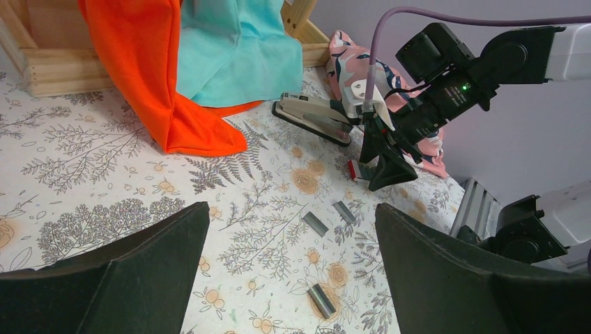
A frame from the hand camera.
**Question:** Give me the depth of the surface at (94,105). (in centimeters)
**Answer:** The depth is 35.2 cm.

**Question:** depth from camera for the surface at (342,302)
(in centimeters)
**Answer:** Looks like 34.9 cm.

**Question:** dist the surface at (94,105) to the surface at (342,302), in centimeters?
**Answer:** Approximately 37.4 cm.

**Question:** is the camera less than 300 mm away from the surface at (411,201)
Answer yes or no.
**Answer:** no

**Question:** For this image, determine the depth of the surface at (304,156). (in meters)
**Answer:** It's 0.479 m away.

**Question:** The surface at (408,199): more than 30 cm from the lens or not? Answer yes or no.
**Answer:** yes

